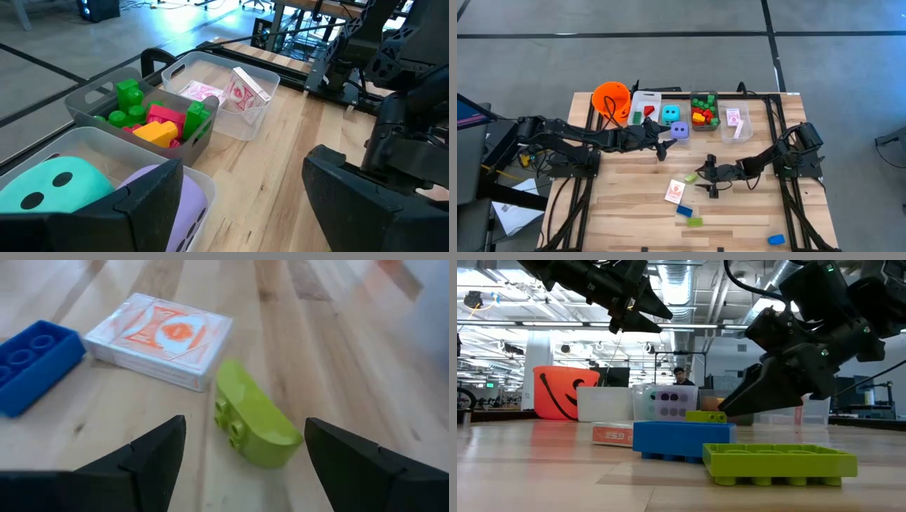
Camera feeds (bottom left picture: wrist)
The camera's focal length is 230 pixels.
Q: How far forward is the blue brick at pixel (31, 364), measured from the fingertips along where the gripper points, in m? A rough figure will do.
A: approximately 0.04m
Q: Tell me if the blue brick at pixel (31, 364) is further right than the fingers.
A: no
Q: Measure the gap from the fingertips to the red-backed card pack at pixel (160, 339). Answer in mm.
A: approximately 96mm
